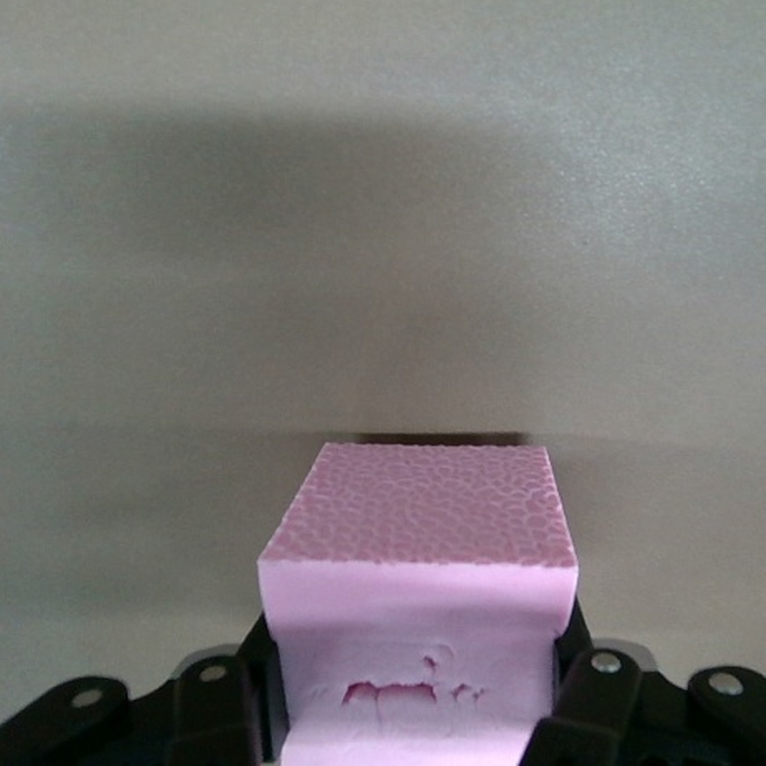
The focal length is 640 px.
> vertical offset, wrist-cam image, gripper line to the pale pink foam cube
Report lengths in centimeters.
up by 2.9
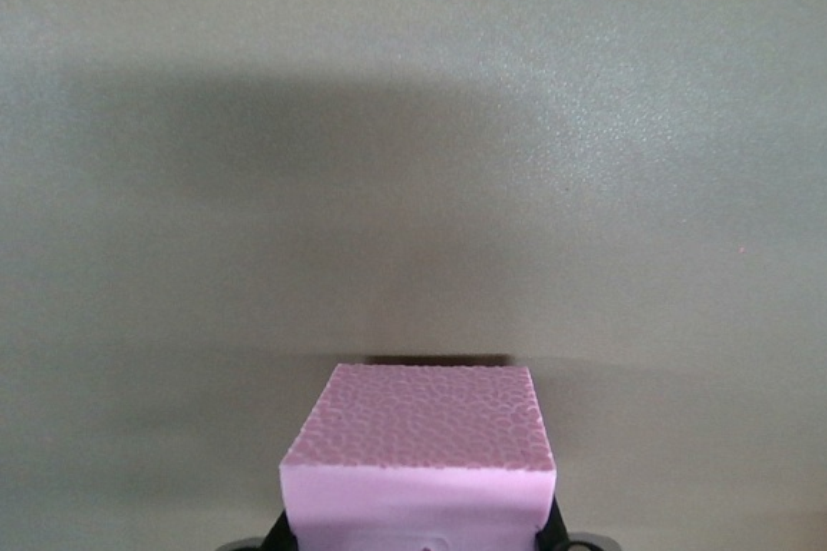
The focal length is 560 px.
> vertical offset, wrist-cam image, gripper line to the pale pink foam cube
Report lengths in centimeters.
up by 2.9
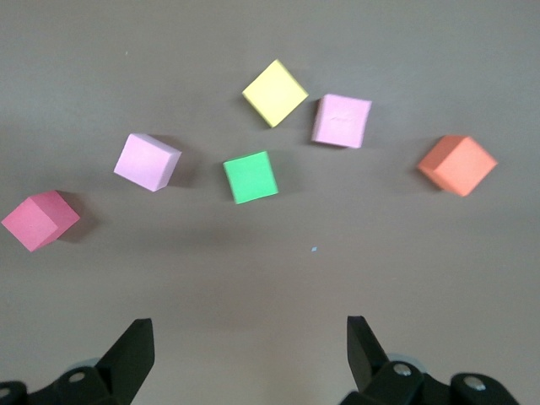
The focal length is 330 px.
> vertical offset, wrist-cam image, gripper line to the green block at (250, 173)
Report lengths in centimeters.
up by 6.8
